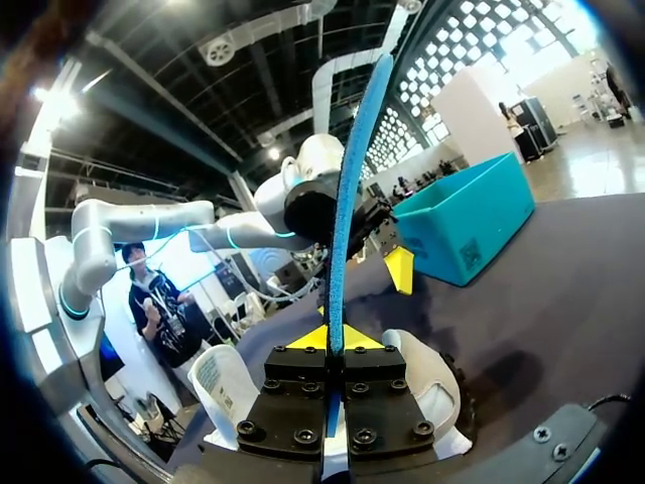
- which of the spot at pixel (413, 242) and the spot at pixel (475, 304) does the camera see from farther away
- The spot at pixel (413, 242)
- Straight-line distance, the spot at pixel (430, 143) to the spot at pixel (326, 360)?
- About 6.99m
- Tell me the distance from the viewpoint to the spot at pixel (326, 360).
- About 0.08m
